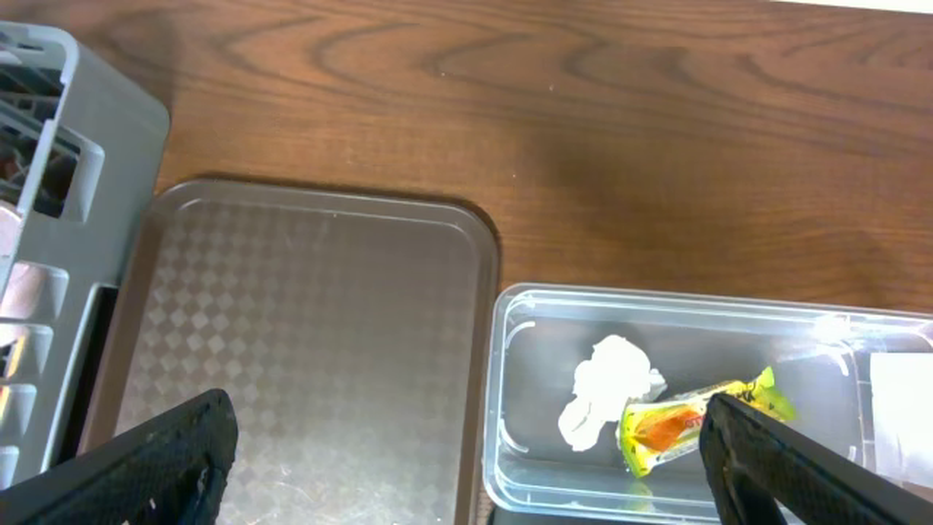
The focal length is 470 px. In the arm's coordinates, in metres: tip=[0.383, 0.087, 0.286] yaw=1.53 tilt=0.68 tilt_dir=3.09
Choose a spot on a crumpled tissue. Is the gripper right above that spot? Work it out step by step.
Crumpled tissue: pixel (605, 387)
Spot straight below the gripper: (460, 395)
Gap right in the picture ≈ 0.108 m
Gap up in the picture ≈ 0.006 m
Picture right, in the arm's axes = (cos(yaw), sin(yaw)) = (cos(1.53), sin(1.53)) = (0.041, 0.999)
Picture up, in the arm's axes = (-sin(yaw), cos(yaw)) = (-0.999, 0.041)
Move = gap right * picture right + gap up * picture up = 0.108 * (0.041, 0.999) + 0.006 * (-0.999, 0.041) = (-0.002, 0.108) m
Goal = tip + move = (0.383, 0.087) + (-0.002, 0.108) = (0.381, 0.195) m
Length of the move = sqrt((-0.002)^2 + 0.108^2) = 0.108 m
Lined up (within 0.02 m)? 0.108 >= 0.02, so no
